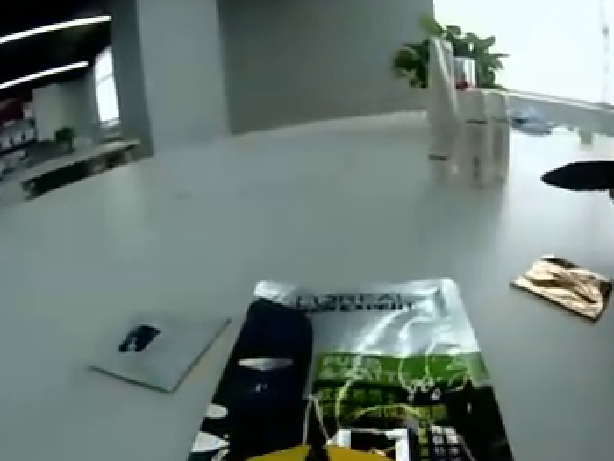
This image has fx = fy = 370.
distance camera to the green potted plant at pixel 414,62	104.7 centimetres
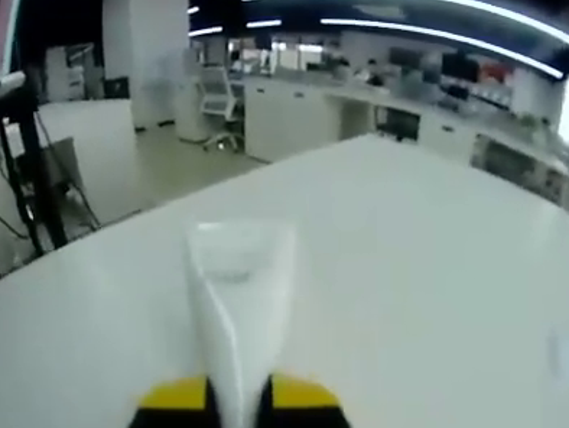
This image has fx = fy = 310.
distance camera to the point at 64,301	18.3 centimetres
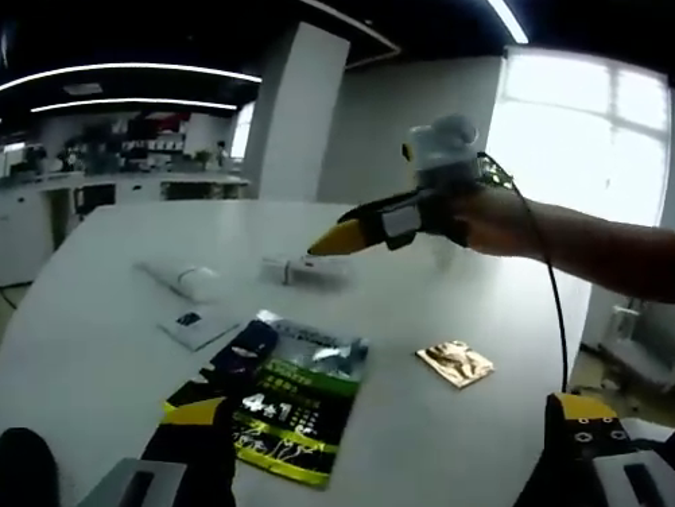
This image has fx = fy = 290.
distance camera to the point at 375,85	325.1 centimetres
